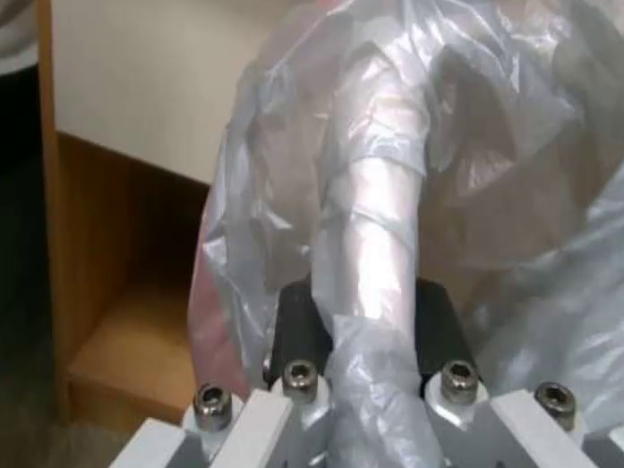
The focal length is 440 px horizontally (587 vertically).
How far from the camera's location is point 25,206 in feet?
1.811

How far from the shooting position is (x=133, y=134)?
359 mm

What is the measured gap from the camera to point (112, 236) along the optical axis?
0.518 metres

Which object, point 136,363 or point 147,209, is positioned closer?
point 136,363

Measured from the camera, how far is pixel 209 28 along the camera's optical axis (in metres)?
0.322

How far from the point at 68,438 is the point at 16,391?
8.4 cm

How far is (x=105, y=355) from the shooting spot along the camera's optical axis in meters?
0.499

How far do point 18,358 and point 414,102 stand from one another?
1.962 ft

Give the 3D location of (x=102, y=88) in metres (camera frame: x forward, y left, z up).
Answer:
(0.349, 0.164, 0.085)

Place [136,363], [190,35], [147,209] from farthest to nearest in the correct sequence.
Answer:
[147,209], [136,363], [190,35]

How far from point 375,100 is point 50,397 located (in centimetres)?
55.0

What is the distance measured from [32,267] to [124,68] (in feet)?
1.250

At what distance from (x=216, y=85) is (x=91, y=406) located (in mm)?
335

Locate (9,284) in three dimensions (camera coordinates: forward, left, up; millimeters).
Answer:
(560, 388, -48)

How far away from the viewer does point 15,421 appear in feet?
1.600

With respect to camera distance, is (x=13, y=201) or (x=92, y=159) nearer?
(x=92, y=159)

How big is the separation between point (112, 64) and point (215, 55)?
8.2cm

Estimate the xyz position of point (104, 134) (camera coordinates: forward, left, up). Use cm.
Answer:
(36.3, 16.9, 6.1)

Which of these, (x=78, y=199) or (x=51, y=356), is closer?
(x=78, y=199)

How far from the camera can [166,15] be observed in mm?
323

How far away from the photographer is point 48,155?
1.248 ft

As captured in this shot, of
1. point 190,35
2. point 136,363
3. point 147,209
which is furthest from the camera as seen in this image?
point 147,209

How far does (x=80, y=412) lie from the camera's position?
501mm
